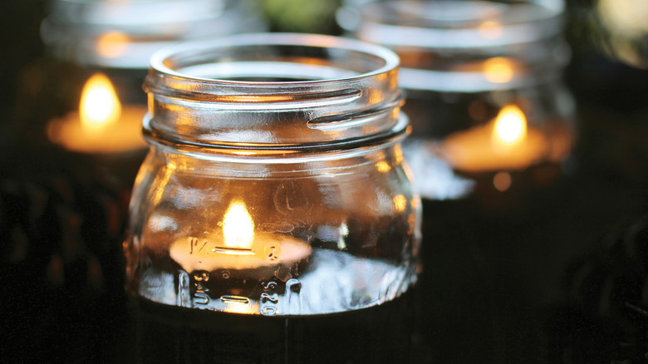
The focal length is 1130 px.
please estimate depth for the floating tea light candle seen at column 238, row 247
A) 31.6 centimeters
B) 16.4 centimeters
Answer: A) 31.6 centimeters
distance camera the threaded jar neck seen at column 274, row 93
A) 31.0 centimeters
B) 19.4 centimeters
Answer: A) 31.0 centimeters
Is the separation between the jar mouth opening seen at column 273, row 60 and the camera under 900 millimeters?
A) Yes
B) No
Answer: A) Yes
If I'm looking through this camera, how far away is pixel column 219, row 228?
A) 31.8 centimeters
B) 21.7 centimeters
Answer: A) 31.8 centimeters
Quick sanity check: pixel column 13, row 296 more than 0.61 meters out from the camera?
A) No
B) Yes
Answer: A) No
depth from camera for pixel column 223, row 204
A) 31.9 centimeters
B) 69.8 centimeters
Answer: A) 31.9 centimeters
